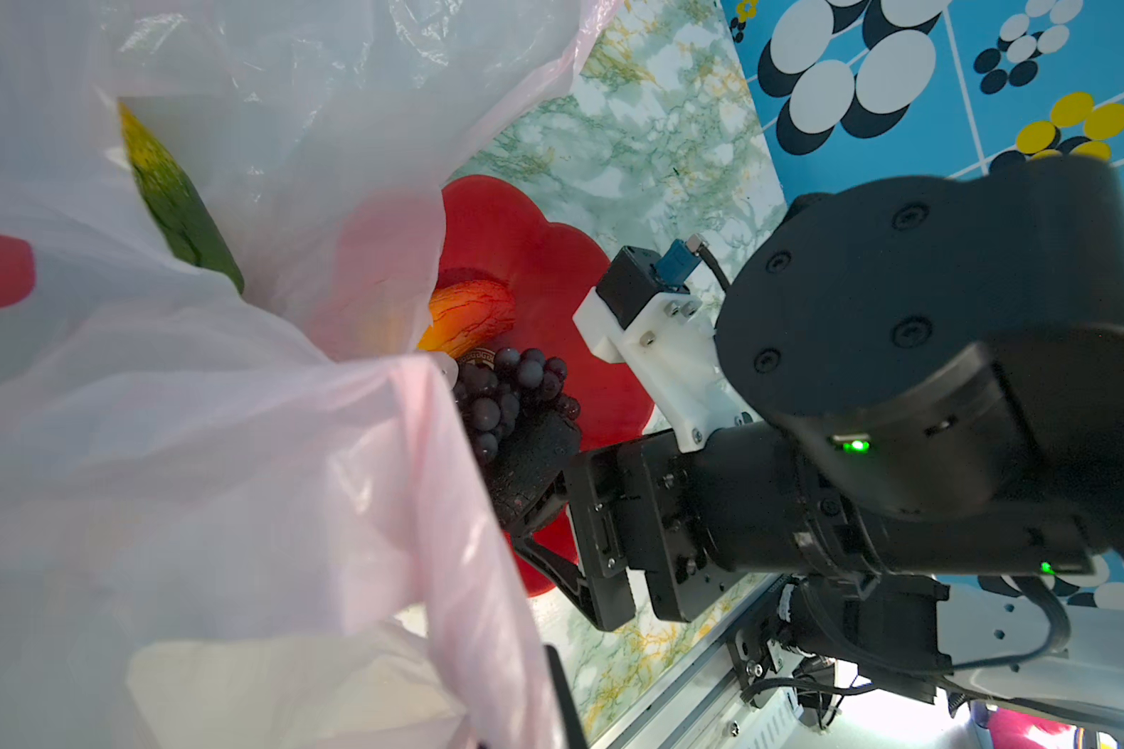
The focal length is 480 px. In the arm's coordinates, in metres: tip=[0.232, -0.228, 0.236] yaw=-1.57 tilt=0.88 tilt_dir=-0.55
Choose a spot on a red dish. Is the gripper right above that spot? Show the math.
Red dish: at (520, 250)
Where the gripper would land: (315, 580)
Gap right in the picture ≈ 0.114 m
Gap up in the picture ≈ 0.217 m
Picture right, in the arm's axes = (cos(yaw), sin(yaw)) = (cos(-1.57), sin(-1.57)) = (0.001, -1.000)
Picture up, in the arm's axes = (-sin(yaw), cos(yaw)) = (1.000, 0.001)
Move = gap right * picture right + gap up * picture up = 0.114 * (0.001, -1.000) + 0.217 * (1.000, 0.001) = (0.217, -0.114) m
Target = tip + move = (0.232, -0.228) + (0.217, -0.114) = (0.449, -0.342) m
Length of the move = sqrt(0.217^2 + (-0.114)^2) = 0.245 m
Lined up (within 0.02 m)? 0.245 >= 0.02, so no
